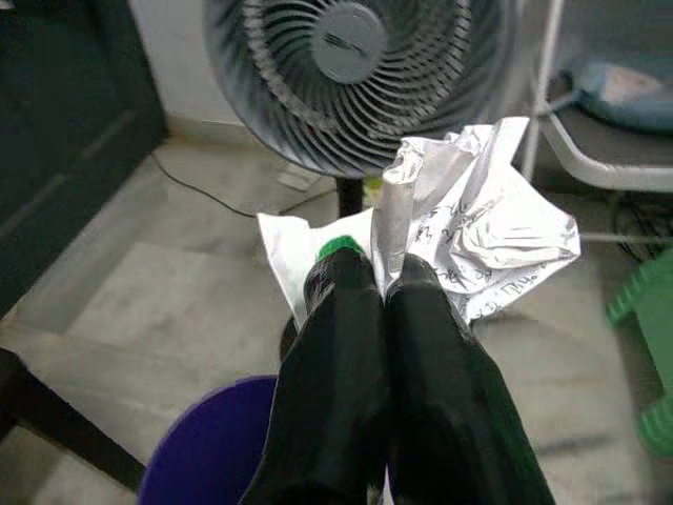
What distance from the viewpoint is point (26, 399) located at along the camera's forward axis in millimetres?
451

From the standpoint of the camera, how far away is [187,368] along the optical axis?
87.1 centimetres

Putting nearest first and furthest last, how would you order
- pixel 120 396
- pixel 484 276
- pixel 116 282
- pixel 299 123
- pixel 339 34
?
pixel 484 276
pixel 339 34
pixel 299 123
pixel 120 396
pixel 116 282

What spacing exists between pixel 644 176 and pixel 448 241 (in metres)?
0.778

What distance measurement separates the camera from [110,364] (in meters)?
0.874

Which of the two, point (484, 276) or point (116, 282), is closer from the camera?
point (484, 276)

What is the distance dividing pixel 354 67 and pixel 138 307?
0.810 metres

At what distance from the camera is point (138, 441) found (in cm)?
78.6

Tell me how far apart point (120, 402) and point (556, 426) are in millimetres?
855

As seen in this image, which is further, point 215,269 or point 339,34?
point 215,269

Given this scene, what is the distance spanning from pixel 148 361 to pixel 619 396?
96.7 centimetres

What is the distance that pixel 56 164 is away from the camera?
0.993 metres

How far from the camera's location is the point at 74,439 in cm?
53.8

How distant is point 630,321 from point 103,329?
3.845 ft

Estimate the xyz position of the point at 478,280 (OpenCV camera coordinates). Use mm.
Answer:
(35, 7, 103)

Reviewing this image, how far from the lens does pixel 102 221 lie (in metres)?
1.144

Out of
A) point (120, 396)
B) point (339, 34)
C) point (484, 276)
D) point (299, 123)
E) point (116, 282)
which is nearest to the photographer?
point (484, 276)

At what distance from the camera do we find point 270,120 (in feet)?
1.378

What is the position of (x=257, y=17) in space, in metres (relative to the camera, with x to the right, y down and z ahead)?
(-0.070, -0.205, 0.368)

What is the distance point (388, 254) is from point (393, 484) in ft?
0.131

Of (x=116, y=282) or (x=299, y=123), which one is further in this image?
(x=116, y=282)

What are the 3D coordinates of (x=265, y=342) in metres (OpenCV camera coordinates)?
(-0.152, 0.199, 0.907)

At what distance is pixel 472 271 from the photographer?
103 millimetres
